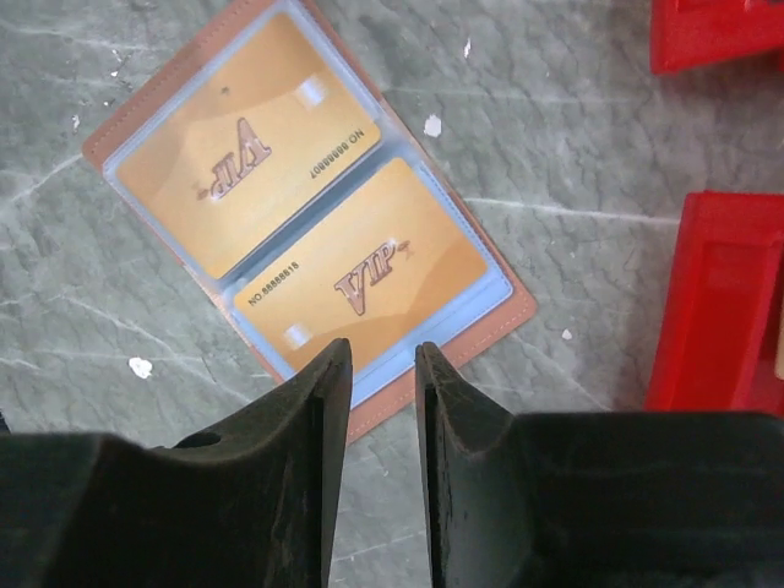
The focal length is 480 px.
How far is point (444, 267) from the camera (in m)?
0.181
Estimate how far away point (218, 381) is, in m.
0.208
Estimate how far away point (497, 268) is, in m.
0.182
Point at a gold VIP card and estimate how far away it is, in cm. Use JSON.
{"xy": [273, 128], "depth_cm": 17.2}
